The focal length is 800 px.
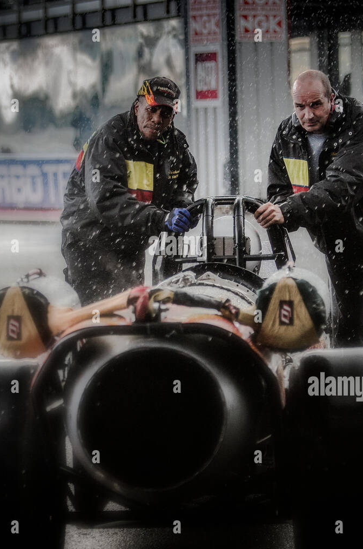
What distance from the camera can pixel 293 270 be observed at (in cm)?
220

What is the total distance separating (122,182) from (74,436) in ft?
5.72

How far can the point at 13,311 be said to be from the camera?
6.95ft

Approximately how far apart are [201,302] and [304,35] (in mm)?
15079

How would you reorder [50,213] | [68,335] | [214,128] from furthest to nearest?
[50,213], [214,128], [68,335]

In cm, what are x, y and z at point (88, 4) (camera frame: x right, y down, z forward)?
(-206, -602, 1781)

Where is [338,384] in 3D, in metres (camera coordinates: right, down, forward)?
(0.42, 0.30, 2.15)

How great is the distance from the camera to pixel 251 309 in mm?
2171

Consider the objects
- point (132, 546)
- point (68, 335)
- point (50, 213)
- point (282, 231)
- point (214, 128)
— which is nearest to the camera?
point (68, 335)

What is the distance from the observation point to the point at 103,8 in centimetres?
1761

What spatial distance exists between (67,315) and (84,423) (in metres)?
0.29

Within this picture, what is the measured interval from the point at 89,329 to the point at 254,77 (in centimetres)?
991

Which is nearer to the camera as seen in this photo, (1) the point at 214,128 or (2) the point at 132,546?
(2) the point at 132,546

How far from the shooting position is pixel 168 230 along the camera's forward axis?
3.17 meters

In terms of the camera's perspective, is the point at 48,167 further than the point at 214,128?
Yes

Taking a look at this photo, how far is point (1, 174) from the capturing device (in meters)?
16.4

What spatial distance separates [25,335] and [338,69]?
15126 millimetres

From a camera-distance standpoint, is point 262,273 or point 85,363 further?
point 262,273

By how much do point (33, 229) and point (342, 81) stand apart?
6965 mm

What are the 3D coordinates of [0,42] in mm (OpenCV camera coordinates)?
(-4472, -5711, 19726)

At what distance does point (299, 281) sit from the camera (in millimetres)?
2074

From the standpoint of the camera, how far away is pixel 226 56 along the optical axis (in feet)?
37.1

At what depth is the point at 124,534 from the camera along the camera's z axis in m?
2.88
